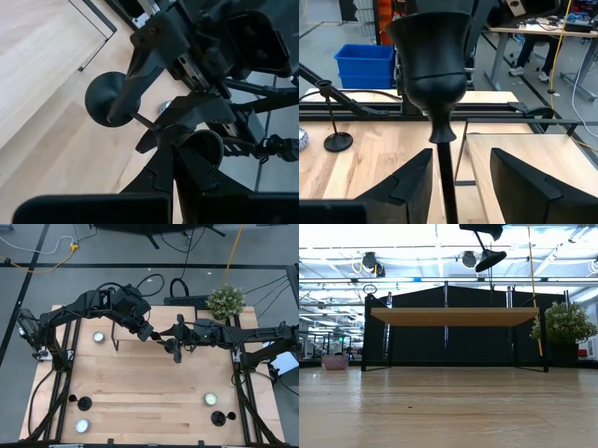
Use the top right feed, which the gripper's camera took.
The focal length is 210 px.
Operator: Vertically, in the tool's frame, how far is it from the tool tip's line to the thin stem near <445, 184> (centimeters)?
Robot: 0.4 centimetres down
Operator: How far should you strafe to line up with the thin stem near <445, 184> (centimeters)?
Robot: 0.8 centimetres left
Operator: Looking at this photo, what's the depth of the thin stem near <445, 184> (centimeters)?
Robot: 9.4 centimetres
